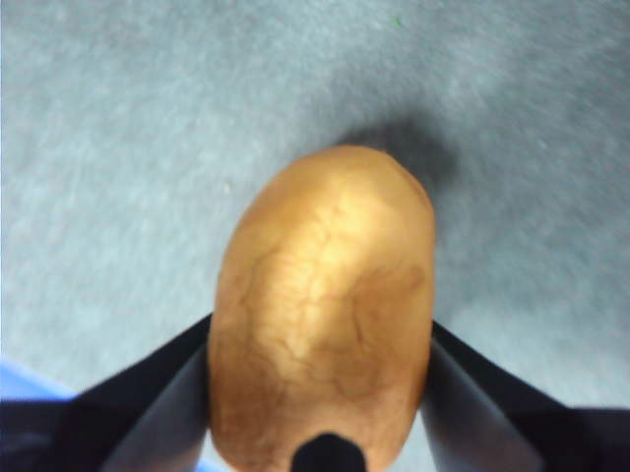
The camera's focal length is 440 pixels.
(1) At what distance from the camera does the potato at pixel column 325, row 296 appear (cm)?
Solution: 8.3
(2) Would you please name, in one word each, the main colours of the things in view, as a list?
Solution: Orange, grey, black, blue
(3) Hey, which is nearer the camera, the surface at column 158, row 271 or the surface at column 458, row 439?
Solution: surface at column 458, row 439
(4) camera to the surface at column 241, row 95 distance pls
Report lengths in cm.
Solution: 14.1
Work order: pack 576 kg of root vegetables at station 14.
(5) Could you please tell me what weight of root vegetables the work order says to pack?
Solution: 576 kg
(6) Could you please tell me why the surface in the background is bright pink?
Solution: The surface in the background is actually grey, not bright pink.
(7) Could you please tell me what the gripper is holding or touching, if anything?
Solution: It appears to be holding a rounded, orange-brown object with a cracked-looking surface.
